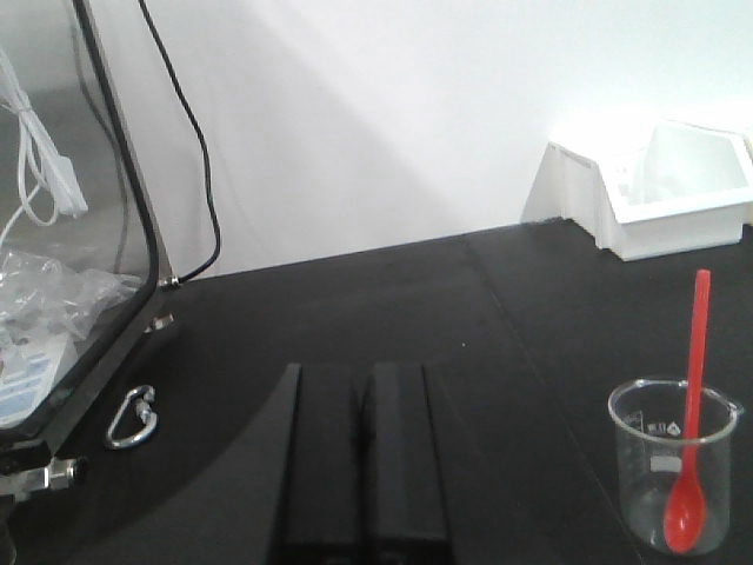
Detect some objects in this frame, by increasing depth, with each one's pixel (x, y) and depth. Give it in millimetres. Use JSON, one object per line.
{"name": "red spoon", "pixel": [685, 511], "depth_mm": 288}
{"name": "clear glass beaker", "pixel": [647, 416], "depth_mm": 323}
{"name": "silver carabiner", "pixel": [145, 394], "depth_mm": 545}
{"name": "clear plastic bag", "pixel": [37, 292], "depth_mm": 547}
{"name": "white cable bundle", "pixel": [52, 171], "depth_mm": 552}
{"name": "white plastic tray", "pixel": [681, 187], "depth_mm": 724}

